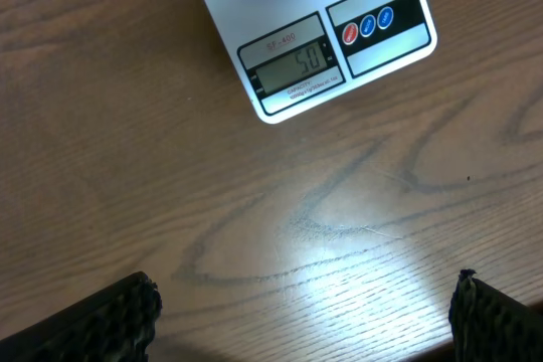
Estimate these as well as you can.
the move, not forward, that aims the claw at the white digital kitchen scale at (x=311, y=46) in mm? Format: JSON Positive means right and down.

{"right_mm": 3, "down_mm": -55}

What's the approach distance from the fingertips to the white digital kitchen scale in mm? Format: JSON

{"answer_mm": 195}

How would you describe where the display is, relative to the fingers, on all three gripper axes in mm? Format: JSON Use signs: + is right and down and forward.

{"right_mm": -4, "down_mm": -43, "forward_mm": 192}

